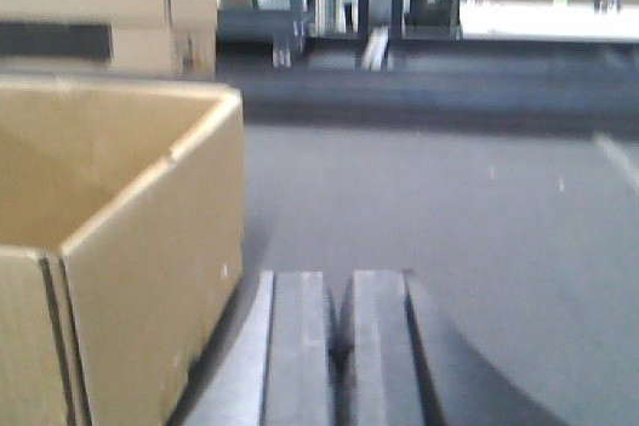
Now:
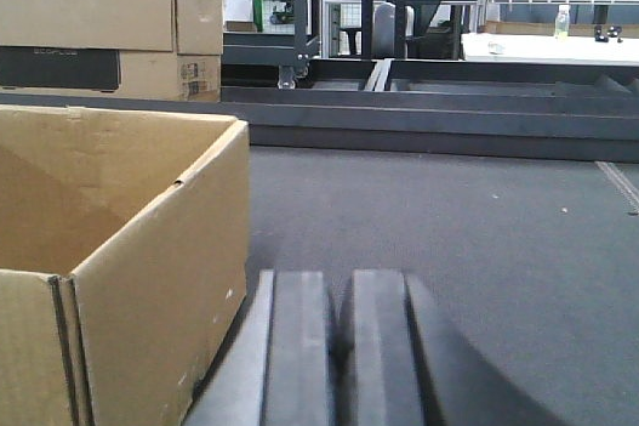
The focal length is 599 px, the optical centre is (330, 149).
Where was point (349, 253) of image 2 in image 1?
[345, 230]
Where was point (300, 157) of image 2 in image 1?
[295, 134]
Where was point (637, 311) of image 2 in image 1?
[632, 287]
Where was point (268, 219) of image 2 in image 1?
[264, 196]
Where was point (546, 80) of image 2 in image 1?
[544, 56]
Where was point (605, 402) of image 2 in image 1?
[600, 378]
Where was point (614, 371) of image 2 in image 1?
[609, 348]
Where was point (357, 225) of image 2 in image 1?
[353, 202]
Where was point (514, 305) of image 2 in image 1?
[510, 282]
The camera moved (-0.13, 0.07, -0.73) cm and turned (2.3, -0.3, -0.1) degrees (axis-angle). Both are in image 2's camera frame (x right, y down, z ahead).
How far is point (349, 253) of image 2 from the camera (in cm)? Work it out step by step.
Match in image 1: (345, 230)
Lens distortion: small
Without the rotation = (345, 230) rotated by (-2.3, 0.3, 0.1) degrees = (348, 255)
Shift in y = 255 - 253 = 2 px, too small to triangulate
Depth by eye ~ 72.5 cm
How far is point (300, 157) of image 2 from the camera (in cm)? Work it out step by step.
Match in image 1: (295, 134)
Lens distortion: small
Without the rotation = (295, 134) rotated by (-2.3, 0.3, 0.1) degrees = (298, 158)
Shift in x = 298 - 300 = -2 px, too small to triangulate
Depth by eye ~ 100.6 cm
